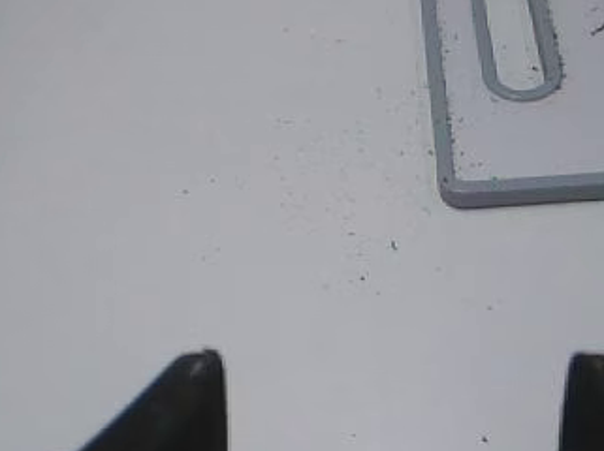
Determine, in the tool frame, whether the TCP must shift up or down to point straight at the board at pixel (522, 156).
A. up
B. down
B
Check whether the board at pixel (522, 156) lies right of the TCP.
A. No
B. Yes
B
